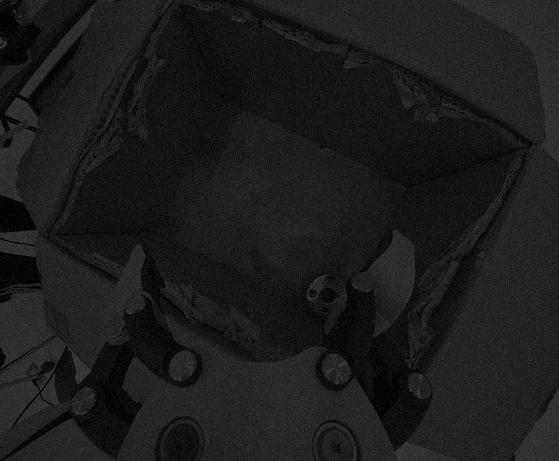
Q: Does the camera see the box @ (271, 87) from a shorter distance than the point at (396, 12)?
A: No
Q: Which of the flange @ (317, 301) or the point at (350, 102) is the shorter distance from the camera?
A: The point at (350, 102)
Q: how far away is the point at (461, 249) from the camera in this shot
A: 5.6 in
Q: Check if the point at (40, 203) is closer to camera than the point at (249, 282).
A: Yes
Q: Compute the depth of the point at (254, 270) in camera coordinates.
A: 11.8 in
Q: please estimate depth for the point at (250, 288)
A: 10.8 in
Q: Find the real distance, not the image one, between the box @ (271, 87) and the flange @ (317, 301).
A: 10.2 in
